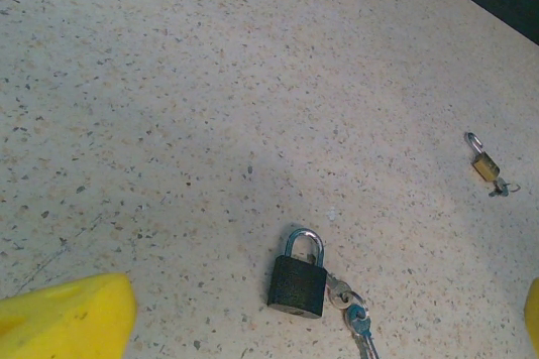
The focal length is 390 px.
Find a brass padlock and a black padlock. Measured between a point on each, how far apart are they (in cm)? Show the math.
Brass padlock: at (482, 163), depth: about 38.7 cm
Black padlock: at (297, 289), depth: about 21.9 cm
Gap across the image: about 18.5 cm
Depth gap = 38.7 - 21.9 = 16.8 cm
Distance = sqrt(gap across the image^2 + depth gap^2) = sqrt(18.5^2 + 16.8^2) = 25.0 cm
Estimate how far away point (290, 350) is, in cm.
21.4
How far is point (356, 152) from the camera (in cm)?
31.3
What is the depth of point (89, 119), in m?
0.21
